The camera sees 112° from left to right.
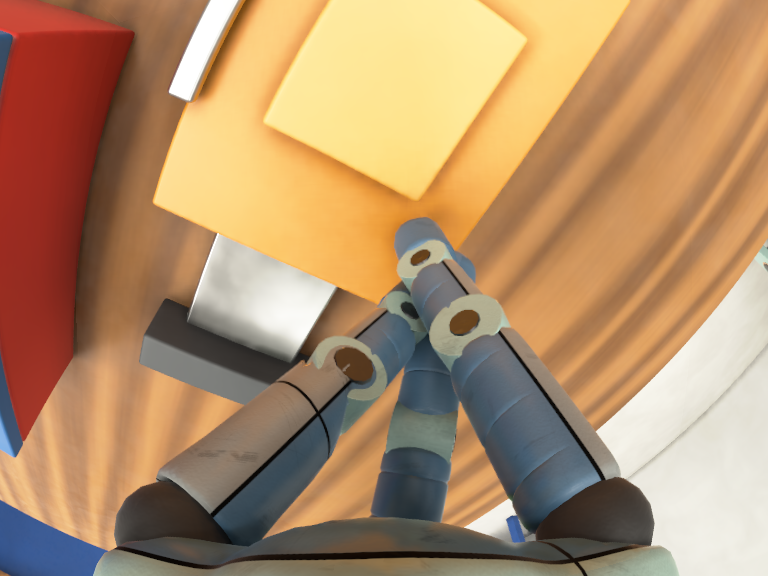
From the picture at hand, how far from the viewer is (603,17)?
10.7 centimetres

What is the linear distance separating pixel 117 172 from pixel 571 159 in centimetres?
23.1

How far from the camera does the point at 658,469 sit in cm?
207.7

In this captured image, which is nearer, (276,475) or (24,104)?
(276,475)

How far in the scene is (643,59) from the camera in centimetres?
14.9

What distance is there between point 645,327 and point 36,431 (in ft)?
1.839

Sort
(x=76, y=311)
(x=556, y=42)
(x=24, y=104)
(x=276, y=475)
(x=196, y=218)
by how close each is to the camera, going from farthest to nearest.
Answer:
(x=76, y=311)
(x=196, y=218)
(x=556, y=42)
(x=24, y=104)
(x=276, y=475)

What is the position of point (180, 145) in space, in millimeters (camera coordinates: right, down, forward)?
(-74, -52, 122)

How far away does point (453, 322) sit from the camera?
8.5cm

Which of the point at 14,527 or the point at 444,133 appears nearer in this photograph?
the point at 444,133

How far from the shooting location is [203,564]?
1.32 inches

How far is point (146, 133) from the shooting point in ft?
0.496

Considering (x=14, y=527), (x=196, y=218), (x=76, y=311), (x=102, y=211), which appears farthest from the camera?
(x=14, y=527)

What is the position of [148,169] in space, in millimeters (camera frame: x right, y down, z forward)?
(-114, -57, 161)

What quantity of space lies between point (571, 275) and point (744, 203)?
0.167 metres

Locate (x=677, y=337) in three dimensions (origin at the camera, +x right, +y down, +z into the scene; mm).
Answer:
(250, 42, 268)

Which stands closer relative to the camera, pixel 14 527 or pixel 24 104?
pixel 24 104

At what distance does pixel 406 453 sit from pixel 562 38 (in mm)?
147

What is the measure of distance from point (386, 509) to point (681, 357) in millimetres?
2098

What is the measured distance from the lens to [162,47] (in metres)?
0.131

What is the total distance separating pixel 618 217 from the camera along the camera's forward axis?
200mm

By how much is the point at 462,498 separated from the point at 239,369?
0.960ft

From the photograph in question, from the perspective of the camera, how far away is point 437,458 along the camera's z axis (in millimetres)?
94
